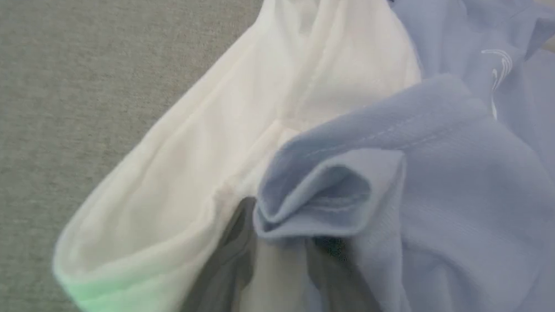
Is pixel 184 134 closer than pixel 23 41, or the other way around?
pixel 184 134

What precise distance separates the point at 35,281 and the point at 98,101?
0.072 metres

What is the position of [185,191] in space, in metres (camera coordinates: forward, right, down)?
(0.097, -0.032, 0.013)

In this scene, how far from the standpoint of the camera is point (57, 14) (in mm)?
141

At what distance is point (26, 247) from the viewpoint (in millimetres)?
87

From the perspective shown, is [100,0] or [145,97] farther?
[100,0]

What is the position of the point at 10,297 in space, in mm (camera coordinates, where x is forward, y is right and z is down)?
(79, -82, 43)

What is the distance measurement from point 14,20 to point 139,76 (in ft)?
0.221

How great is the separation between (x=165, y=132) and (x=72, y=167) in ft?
0.118

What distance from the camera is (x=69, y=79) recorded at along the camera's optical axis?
0.401 feet

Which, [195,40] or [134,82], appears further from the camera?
[195,40]

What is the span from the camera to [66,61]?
127mm

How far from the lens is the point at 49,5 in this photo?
0.143 metres

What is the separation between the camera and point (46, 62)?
124 millimetres

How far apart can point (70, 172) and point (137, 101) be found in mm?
40

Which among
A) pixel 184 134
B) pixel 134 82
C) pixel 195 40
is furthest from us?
pixel 195 40

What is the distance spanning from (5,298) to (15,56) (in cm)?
10.2

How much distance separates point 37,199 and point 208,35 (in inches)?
4.29

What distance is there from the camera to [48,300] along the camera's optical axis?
0.081m

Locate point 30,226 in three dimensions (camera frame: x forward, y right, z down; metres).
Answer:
(0.090, -0.082, 0.023)

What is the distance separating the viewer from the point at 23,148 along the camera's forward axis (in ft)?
0.337

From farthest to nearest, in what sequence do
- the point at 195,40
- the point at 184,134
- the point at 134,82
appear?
the point at 195,40
the point at 134,82
the point at 184,134

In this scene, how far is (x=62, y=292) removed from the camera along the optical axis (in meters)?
0.083
